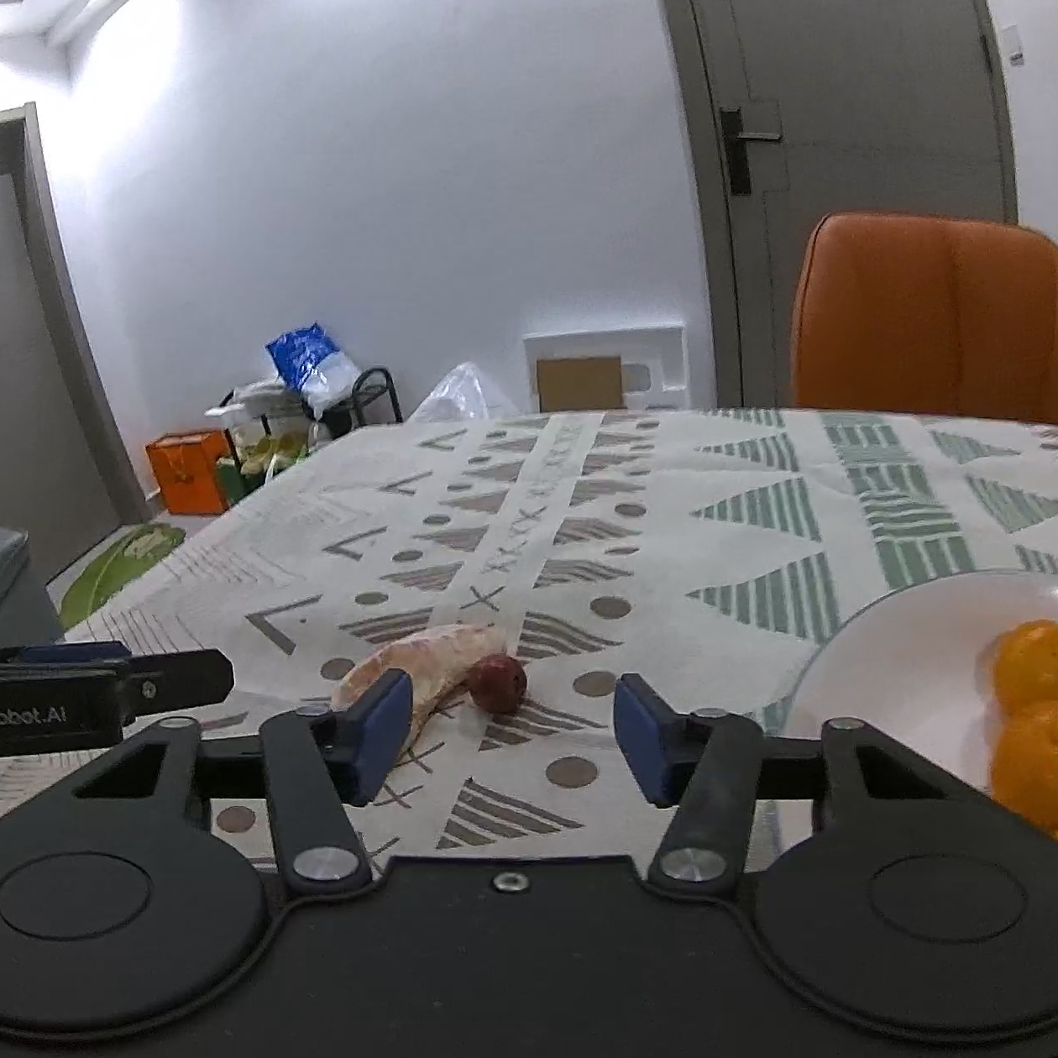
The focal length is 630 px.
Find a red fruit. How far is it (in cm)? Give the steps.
Pixel: (495, 683)
Opposite edges: (470, 670), (523, 696)
Apparent size = sqrt((523 - 470)^2 + (696 - 670)^2) = 59 px
True size ≈ 2.4 cm
Depth = focal length * true size / apparent size = 630 * 2.4 / 59 = 25.6 cm
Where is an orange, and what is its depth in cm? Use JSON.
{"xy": [1037, 663], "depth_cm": 16.0}
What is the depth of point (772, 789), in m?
0.08
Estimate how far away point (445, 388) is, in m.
1.73
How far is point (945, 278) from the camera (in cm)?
57.5
